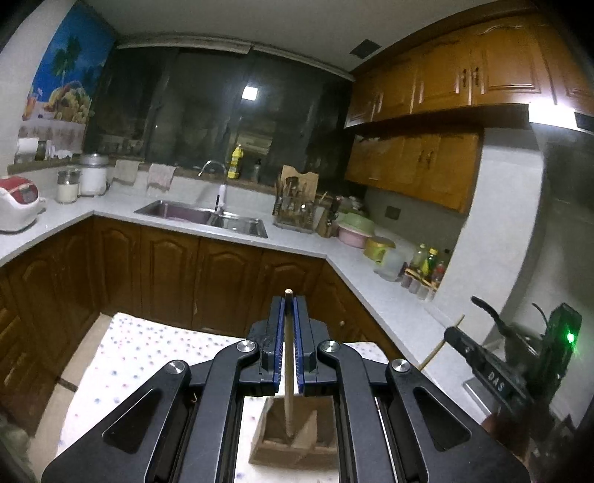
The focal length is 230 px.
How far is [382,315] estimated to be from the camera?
2.489 feet

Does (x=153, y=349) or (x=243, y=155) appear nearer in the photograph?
(x=153, y=349)

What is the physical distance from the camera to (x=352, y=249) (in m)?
1.567

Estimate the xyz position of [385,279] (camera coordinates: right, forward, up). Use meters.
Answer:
(0.533, 1.139, -0.189)

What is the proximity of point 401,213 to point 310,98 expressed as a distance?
1.213 m

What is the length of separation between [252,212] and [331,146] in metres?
0.892

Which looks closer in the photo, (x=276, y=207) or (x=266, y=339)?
(x=266, y=339)

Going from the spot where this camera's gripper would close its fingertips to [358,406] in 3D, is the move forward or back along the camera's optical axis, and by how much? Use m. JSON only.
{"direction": "back", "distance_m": 0.082}

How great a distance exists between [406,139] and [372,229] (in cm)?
74.8

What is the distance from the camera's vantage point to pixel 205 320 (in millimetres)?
1331

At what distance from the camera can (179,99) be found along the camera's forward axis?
1.478 metres

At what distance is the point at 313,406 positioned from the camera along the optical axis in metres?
0.267

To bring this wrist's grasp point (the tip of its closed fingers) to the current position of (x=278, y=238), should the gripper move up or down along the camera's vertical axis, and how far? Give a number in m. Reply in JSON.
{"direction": "up", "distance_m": 0.070}

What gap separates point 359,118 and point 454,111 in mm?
893

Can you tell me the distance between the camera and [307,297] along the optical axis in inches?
55.16

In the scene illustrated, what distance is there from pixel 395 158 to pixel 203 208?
134.1cm

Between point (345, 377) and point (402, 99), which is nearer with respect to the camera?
point (345, 377)

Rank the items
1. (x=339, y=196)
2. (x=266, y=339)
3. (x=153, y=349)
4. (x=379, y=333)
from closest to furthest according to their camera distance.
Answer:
(x=266, y=339) < (x=153, y=349) < (x=379, y=333) < (x=339, y=196)

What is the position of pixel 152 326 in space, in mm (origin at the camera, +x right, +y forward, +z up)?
(-342, 486, -210)

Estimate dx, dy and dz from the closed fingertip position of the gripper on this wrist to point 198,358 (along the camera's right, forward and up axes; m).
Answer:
(-0.201, 0.320, -0.226)

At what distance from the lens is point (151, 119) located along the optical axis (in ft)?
4.836

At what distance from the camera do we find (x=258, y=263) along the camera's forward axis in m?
1.270

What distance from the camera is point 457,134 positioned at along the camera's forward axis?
2.433ft

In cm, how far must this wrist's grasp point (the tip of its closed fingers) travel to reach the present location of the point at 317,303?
122.8

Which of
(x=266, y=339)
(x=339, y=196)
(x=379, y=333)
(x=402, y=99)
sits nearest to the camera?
(x=266, y=339)

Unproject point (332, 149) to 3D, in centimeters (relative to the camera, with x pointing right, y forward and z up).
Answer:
(39.7, 183.7, 81.7)

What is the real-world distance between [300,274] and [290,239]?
235 millimetres
